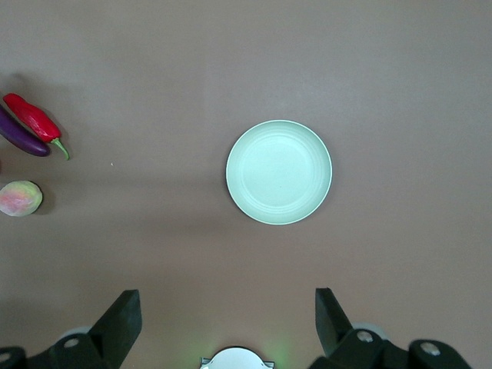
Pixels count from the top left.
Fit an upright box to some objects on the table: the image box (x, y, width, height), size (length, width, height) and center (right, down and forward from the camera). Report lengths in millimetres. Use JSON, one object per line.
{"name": "mint green plate", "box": [226, 120, 106, 105], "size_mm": [219, 219, 19], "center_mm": [70, -24, 647]}

